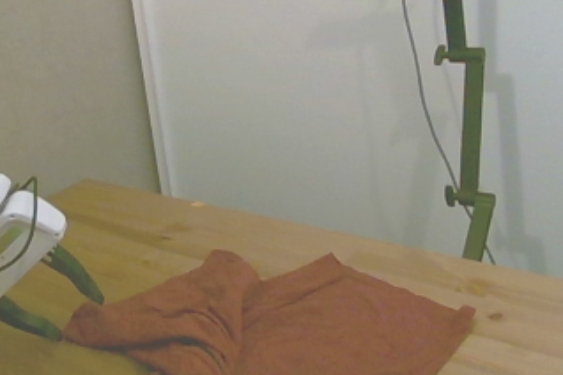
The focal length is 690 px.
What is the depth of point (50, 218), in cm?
81.2
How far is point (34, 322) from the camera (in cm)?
87.9
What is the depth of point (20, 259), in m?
0.827
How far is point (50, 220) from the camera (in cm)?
80.9
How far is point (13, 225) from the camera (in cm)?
81.1
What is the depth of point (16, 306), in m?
0.876
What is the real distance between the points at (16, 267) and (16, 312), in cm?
7.5
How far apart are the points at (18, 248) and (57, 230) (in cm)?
5.4
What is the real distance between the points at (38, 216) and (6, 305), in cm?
14.8
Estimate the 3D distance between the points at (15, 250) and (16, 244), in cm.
0.8
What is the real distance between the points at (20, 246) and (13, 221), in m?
0.035
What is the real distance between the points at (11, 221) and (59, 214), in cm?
5.6
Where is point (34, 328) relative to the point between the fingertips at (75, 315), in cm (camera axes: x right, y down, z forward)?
-5.1, 1.5, -0.3
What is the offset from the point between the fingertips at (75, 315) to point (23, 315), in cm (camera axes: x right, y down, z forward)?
-6.4, -0.2, -0.7
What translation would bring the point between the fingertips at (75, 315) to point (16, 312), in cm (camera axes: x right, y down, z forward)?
-7.1, -0.8, -1.2
